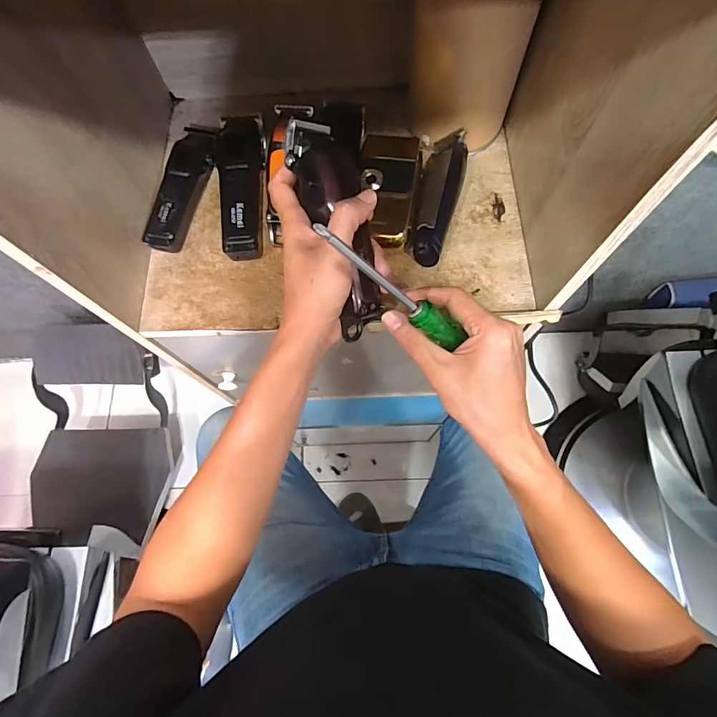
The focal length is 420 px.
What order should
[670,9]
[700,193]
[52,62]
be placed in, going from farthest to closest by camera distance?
[700,193]
[52,62]
[670,9]

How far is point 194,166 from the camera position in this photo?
420 millimetres

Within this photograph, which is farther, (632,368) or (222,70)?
(632,368)

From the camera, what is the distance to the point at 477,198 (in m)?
0.432

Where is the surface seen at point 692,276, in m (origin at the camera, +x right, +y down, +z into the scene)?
(0.749, -0.184, 0.943)

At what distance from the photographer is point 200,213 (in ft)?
1.446

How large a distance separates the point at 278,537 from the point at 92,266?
42.9 cm

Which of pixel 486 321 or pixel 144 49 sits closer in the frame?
pixel 486 321

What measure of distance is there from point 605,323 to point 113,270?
110.2 cm

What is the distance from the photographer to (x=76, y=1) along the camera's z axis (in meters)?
0.312

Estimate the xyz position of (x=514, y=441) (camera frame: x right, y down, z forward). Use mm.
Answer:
(119, 63, 319)

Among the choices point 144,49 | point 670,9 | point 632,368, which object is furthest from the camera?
point 632,368

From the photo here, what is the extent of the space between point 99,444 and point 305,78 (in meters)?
0.977

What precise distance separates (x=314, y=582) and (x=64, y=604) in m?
0.419

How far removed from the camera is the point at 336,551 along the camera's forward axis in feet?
1.906

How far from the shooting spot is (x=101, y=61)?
0.348 metres

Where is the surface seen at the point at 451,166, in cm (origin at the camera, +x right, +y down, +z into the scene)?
(8.8, -18.3, 40.0)

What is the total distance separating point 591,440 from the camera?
3.748 feet

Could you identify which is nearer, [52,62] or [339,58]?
[52,62]

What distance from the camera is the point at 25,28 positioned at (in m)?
0.271

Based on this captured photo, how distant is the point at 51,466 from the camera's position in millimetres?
1071

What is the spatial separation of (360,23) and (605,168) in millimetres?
299

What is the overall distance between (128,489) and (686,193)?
1315 mm
